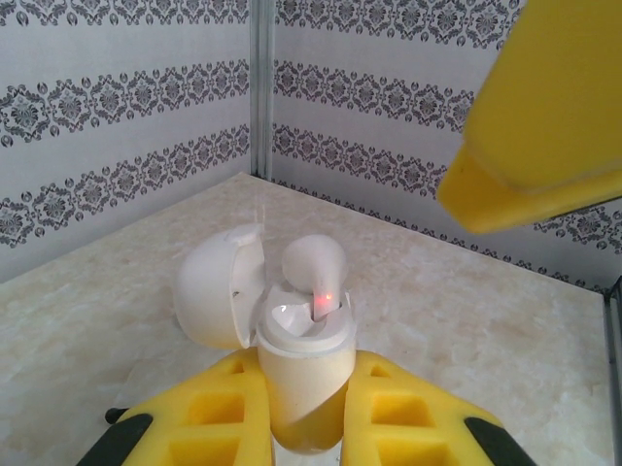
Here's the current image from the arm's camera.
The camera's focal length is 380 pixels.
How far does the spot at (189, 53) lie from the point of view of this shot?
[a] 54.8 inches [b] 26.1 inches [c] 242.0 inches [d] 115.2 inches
[b] 26.1 inches
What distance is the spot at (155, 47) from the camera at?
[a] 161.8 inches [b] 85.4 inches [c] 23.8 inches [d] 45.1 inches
[c] 23.8 inches
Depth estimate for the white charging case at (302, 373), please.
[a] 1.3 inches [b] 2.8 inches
[b] 2.8 inches
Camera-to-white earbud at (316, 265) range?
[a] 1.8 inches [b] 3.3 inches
[b] 3.3 inches
